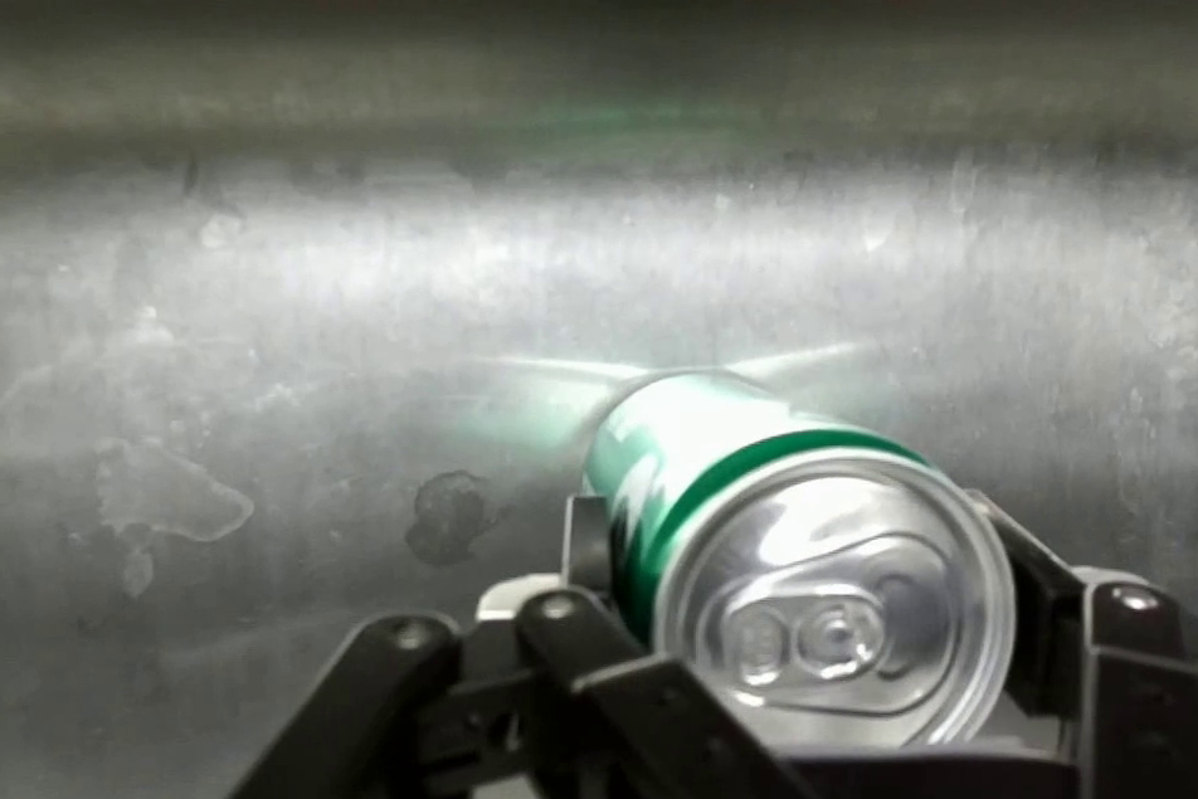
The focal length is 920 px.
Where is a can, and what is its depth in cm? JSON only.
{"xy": [814, 574], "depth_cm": 14.0}
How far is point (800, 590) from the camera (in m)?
0.140
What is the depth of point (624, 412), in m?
0.213
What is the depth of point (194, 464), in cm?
21.4
